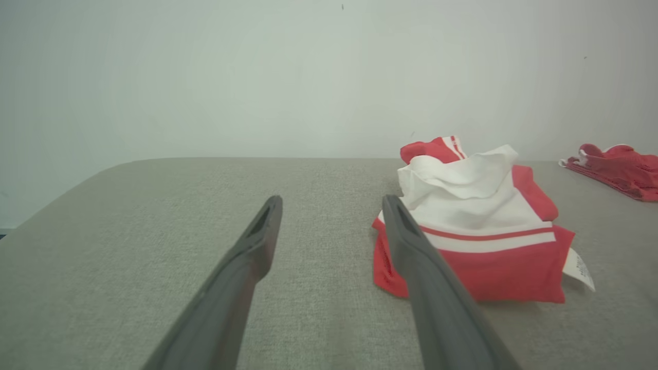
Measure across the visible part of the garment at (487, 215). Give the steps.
Physical span: about 17.2 cm
Edge pixels: (435, 139), (546, 301)
Span in the image = sqrt((546 - 435)^2 + (301 - 139)^2) = 196 px
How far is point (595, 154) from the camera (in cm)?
42.6
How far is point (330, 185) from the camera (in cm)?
34.8
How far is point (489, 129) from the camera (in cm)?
62.3
